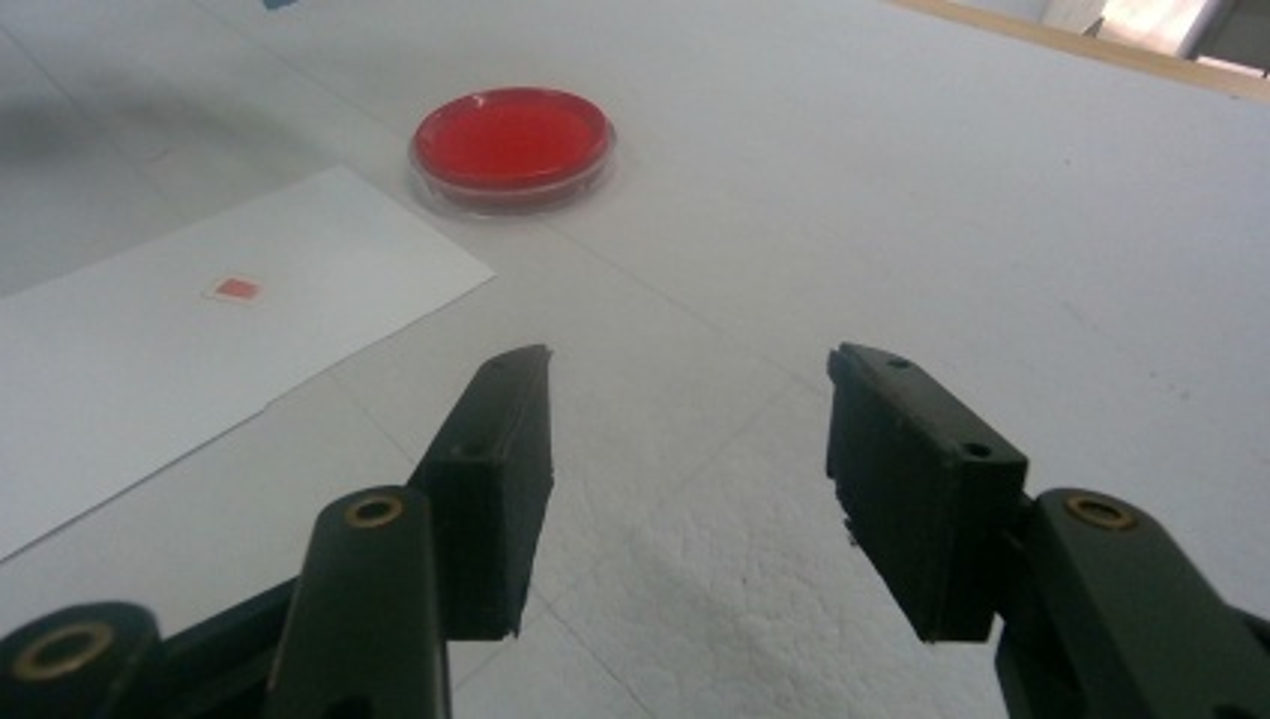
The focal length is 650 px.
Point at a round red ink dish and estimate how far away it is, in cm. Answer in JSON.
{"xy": [513, 145], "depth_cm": 25.2}
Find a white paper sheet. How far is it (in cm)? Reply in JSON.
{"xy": [142, 363], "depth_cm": 18.8}
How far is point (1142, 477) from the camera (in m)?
0.16
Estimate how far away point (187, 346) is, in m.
0.19
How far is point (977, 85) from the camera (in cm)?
31.7
